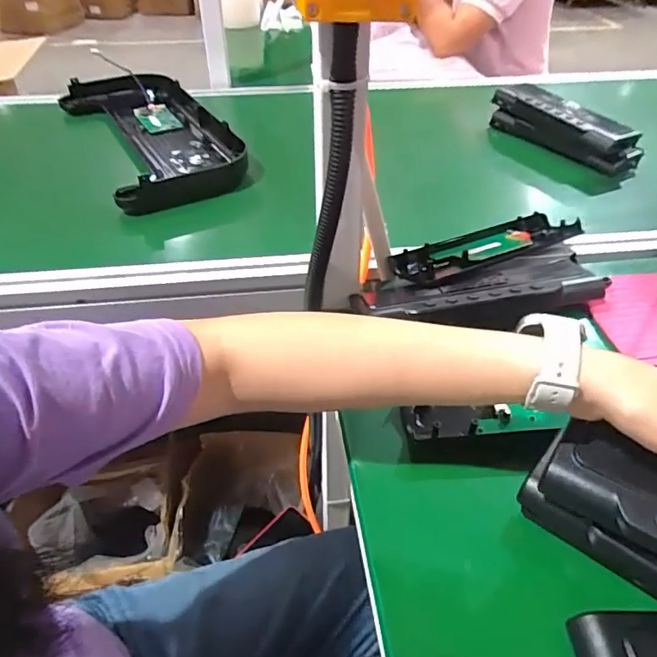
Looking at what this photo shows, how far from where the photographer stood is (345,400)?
0.351 metres

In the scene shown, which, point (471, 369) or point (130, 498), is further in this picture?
point (130, 498)

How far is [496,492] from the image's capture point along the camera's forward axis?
392 millimetres

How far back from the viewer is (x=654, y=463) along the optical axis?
323 millimetres

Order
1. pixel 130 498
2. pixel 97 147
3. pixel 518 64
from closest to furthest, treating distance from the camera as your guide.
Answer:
pixel 97 147 → pixel 130 498 → pixel 518 64

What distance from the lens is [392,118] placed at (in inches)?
45.40

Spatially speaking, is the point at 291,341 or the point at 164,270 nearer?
the point at 291,341

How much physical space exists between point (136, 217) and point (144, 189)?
42 mm

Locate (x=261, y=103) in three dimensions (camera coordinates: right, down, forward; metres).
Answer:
(-0.141, -0.476, 1.105)

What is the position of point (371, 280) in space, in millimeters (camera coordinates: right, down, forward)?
(50, -57, 618)

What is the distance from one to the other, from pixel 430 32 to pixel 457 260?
1.016 meters

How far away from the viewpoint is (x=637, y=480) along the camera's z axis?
0.322 metres

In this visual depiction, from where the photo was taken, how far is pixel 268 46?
153.7 centimetres

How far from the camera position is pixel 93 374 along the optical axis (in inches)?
10.99

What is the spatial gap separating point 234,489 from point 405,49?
117.2 centimetres

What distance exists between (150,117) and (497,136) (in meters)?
0.636

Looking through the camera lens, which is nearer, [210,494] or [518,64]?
[210,494]

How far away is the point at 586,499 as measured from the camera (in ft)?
1.082

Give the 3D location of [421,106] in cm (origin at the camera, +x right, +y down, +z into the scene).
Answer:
(20.4, -48.7, 114.3)

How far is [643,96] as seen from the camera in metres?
1.104

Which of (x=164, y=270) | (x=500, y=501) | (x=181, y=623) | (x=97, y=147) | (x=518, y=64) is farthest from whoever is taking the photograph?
(x=518, y=64)

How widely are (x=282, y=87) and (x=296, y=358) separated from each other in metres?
0.949

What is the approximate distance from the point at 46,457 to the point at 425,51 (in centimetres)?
134.4
